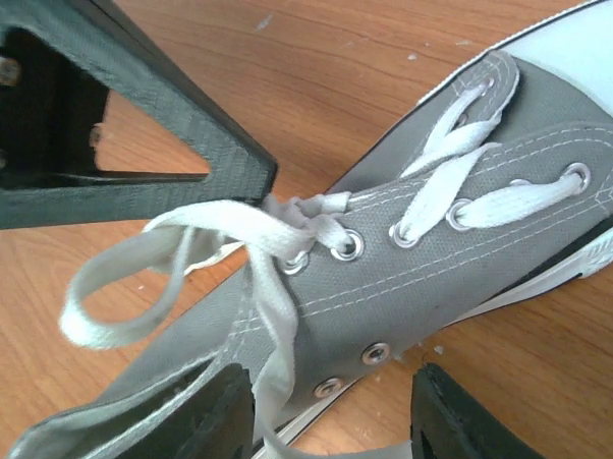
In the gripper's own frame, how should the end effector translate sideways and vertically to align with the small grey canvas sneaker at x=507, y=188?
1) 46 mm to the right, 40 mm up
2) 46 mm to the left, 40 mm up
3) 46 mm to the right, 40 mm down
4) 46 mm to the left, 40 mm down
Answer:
1)
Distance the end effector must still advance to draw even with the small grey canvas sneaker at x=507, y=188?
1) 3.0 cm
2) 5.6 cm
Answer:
1)
